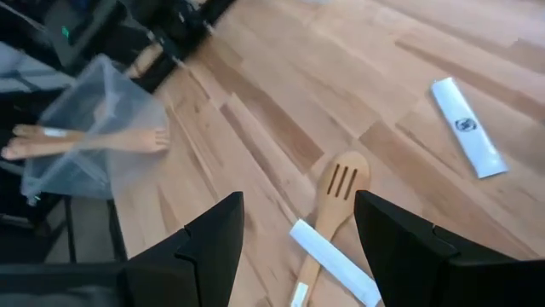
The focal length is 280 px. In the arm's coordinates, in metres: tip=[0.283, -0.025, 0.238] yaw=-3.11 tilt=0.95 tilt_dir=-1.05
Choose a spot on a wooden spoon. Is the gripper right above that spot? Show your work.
Wooden spoon: at (345, 178)
Where the gripper would land: (414, 253)
Gap right in the picture: about -0.062 m
Gap up in the picture: about 0.092 m
Picture right, in the arm's axes = (cos(yaw), sin(yaw)) = (cos(-3.11), sin(-3.11)) = (-1.000, -0.032)
Picture up, in the arm's axes = (-sin(yaw), cos(yaw)) = (0.032, -1.000)
Move = gap right * picture right + gap up * picture up = -0.062 * (-1.000, -0.032) + 0.092 * (0.032, -1.000) = (0.065, -0.090) m
Goal = tip + move = (0.283, -0.025) + (0.065, -0.090) = (0.348, -0.115) m
Length of the move = sqrt(0.065^2 + (-0.090)^2) = 0.111 m
Lined up (within 0.02 m)? 0.111 >= 0.02, so no
